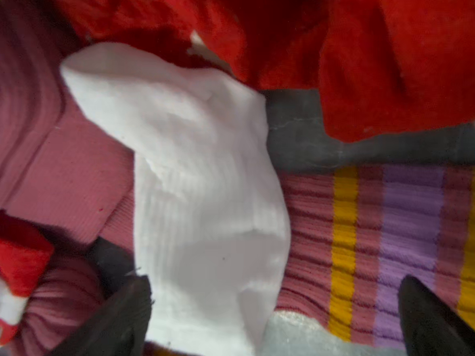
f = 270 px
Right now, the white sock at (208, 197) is 40 millimeters from the gripper tips.
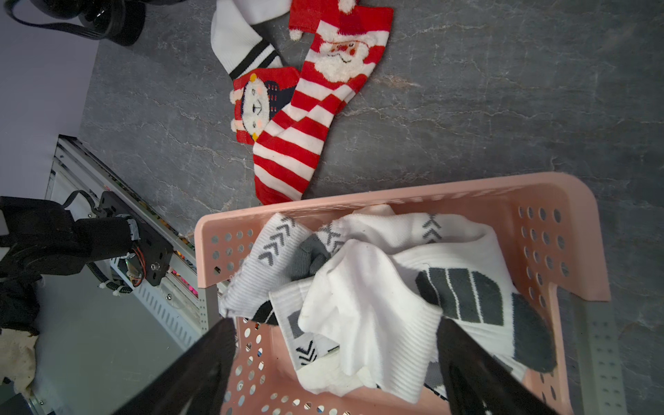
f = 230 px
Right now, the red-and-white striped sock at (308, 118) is 210 millimeters from the gripper tips.
